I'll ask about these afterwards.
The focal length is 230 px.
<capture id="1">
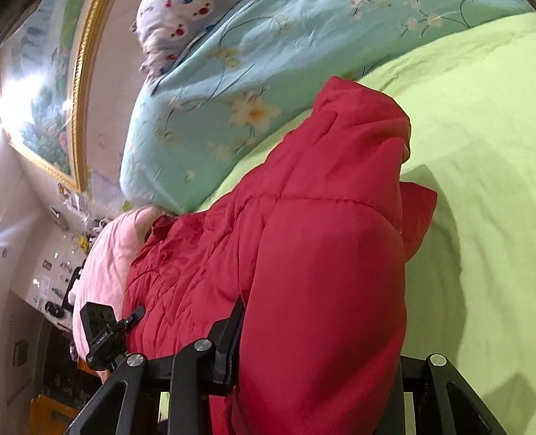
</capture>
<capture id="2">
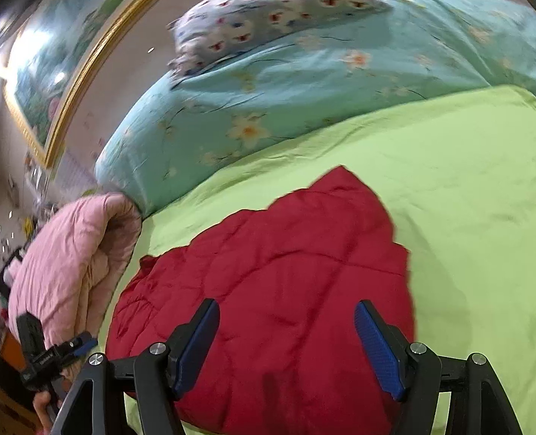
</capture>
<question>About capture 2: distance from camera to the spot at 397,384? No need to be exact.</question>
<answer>The spot at 397,384 sits about 0.05m away.</answer>
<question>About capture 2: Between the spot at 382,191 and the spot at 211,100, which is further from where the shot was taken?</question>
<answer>Looks like the spot at 211,100.</answer>
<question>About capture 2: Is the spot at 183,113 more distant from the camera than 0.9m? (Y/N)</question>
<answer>N</answer>
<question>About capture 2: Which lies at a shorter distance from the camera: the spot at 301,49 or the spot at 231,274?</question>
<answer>That's the spot at 231,274.</answer>
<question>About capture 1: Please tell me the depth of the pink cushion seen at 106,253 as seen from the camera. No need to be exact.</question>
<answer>The camera is 0.71m from the pink cushion seen at 106,253.</answer>
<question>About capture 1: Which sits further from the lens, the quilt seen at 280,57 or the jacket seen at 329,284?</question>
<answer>The quilt, by depth.</answer>
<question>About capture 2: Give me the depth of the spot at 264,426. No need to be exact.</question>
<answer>0.12m.</answer>
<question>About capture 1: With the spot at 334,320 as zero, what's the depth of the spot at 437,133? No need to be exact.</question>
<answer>Something like 0.15m.</answer>
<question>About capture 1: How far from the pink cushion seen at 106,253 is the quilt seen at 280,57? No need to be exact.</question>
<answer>That's roughly 0.83m.</answer>
